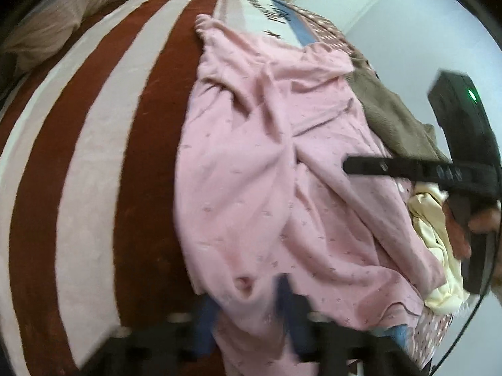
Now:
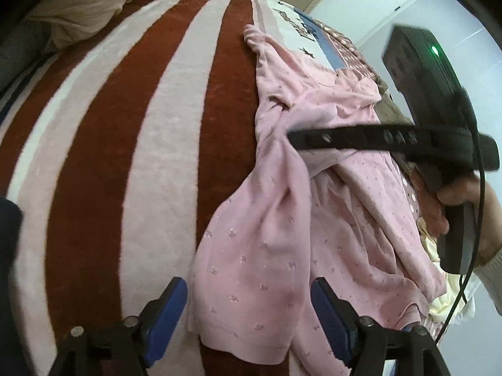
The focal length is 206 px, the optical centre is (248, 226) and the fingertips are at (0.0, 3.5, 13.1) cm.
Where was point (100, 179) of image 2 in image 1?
[45, 188]
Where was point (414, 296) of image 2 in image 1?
[400, 291]
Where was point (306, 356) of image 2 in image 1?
[239, 366]
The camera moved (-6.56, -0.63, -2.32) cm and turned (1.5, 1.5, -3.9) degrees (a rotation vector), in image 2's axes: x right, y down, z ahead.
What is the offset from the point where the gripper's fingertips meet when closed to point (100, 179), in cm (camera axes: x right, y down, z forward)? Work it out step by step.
Match in image 1: (45, 188)
Lens distortion: too large to triangulate
Depth by eye ~ 13.5 cm
Right of the camera ~ -12.3 cm
Down from the camera ~ -3.8 cm
Offset = (right, down, depth) - fingertips = (-12.3, -3.8, 13.5) - (0.0, 3.5, 13.1) = (-12.3, -7.3, 0.4) cm
Would the fingertips close on that exact spot? no
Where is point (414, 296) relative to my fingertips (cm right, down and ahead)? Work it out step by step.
Match in image 1: (400, 291)
Lens distortion: too large to triangulate
Depth by eye ~ 18.9 cm
Right of the camera ~ 21.3 cm
Down from the camera ~ 9.0 cm
Offset = (right, down, depth) - fingertips = (21.3, 9.0, 18.9) - (0.0, 3.5, 13.1) = (21.3, 5.5, 5.8) cm
Would the fingertips close on that exact spot? no
